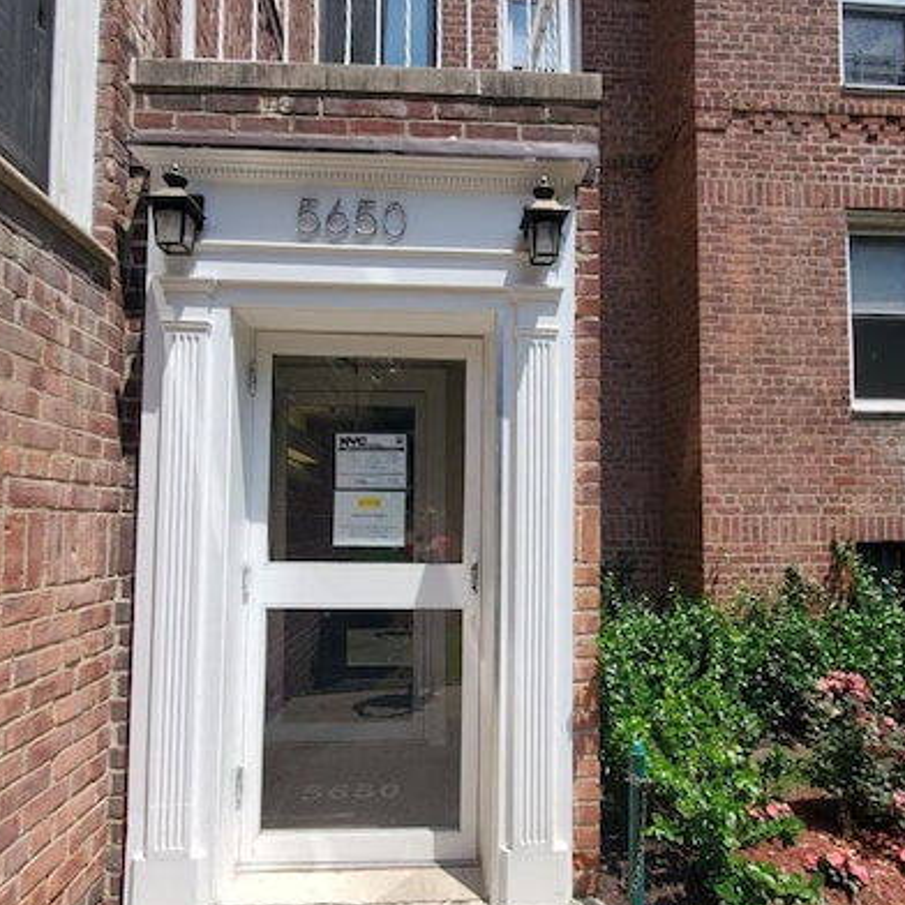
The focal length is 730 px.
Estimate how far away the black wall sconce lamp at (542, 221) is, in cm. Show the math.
Endpoints: (551, 183), (532, 266)
Actual size ≈ 32.2 cm
Size in pixels = √((551 − 532)² + (266 − 183)²) = 85 px
Distance = focal length × actual size ÷ size in pixels = 730 × 32.2 ÷ 85 = 276.5 cm
